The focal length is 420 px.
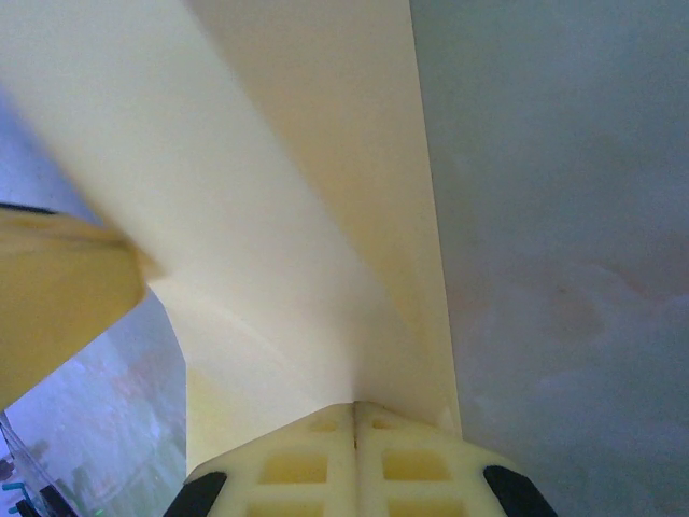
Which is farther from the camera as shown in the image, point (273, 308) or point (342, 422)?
point (273, 308)

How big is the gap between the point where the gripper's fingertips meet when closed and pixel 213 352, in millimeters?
55

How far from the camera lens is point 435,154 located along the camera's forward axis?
0.215 feet

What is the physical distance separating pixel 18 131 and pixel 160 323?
11.8 centimetres

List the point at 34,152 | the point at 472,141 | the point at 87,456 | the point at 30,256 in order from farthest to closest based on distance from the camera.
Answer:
1. the point at 87,456
2. the point at 34,152
3. the point at 30,256
4. the point at 472,141

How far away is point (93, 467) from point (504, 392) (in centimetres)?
32.4

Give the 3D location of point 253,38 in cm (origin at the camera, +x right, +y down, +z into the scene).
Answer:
(-1.8, -4.3, 8.1)

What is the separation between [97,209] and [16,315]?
82 millimetres

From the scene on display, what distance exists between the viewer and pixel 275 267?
0.096m

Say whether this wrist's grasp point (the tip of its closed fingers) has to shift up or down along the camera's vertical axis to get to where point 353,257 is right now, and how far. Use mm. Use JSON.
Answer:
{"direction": "up", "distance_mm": 37}

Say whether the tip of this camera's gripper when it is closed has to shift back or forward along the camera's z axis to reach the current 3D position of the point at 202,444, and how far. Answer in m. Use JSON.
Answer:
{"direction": "forward", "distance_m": 0.060}

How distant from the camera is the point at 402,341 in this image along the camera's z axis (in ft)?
0.261

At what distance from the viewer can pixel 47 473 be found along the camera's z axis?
0.434 meters

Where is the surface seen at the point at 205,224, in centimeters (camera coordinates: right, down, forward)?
(-3.7, -0.9, 10.9)

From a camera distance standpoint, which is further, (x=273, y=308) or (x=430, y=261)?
(x=273, y=308)

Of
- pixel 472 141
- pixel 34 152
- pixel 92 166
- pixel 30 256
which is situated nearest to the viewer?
pixel 472 141

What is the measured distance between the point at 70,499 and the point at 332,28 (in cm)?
49.3

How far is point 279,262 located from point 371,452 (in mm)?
45

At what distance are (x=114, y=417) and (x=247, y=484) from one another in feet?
0.650

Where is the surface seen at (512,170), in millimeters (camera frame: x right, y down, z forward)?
(23, -13, 59)

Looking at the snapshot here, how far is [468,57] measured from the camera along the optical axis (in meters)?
0.058

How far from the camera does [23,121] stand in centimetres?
17.5

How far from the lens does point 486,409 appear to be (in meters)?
0.073

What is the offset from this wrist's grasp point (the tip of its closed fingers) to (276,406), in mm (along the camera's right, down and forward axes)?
(-21, 4, 21)

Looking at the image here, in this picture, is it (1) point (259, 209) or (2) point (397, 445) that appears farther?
(1) point (259, 209)

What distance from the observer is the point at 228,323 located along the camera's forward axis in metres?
0.116

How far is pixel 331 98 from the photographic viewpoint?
74mm
